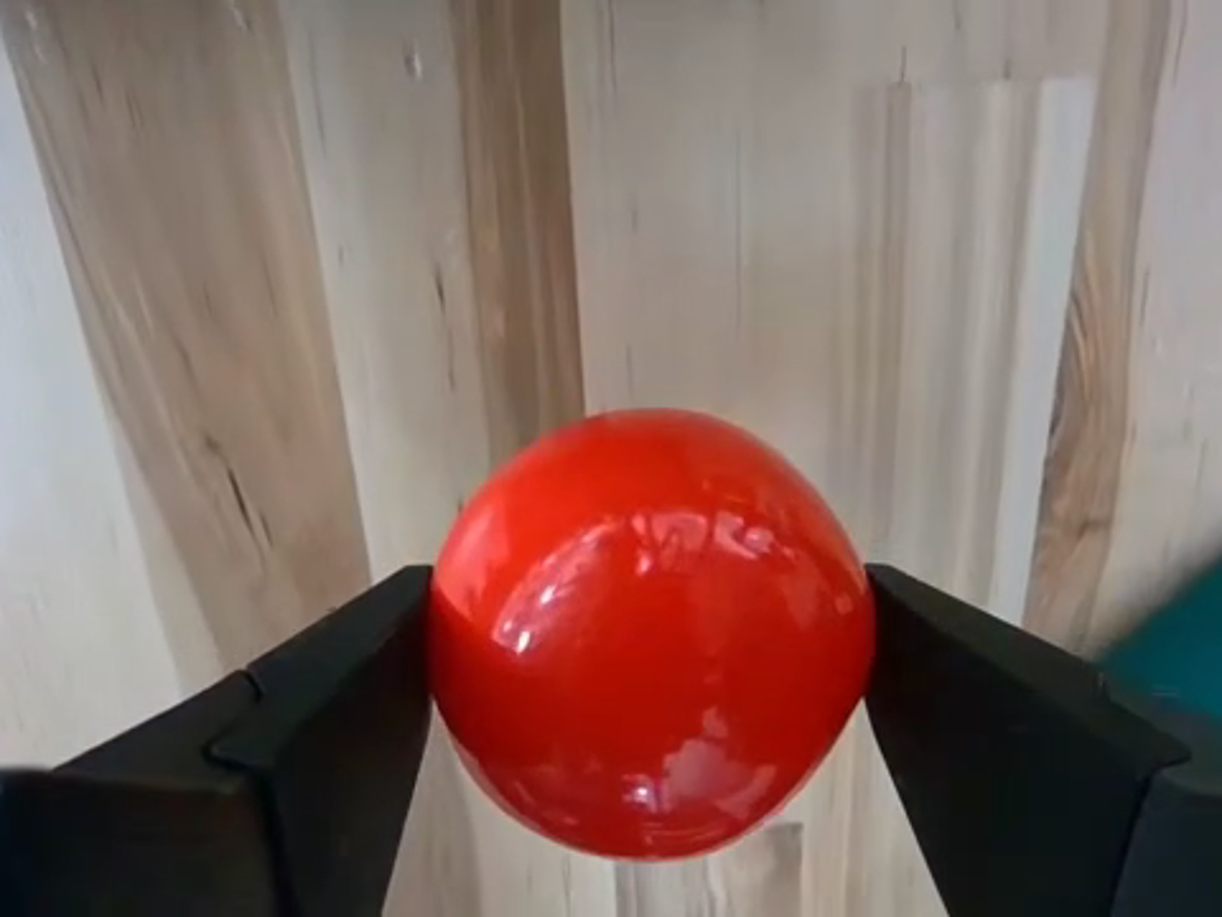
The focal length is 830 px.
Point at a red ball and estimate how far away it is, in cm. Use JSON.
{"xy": [650, 615], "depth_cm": 8.8}
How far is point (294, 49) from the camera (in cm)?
13.2
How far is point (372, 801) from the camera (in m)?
0.080
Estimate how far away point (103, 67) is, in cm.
13.2
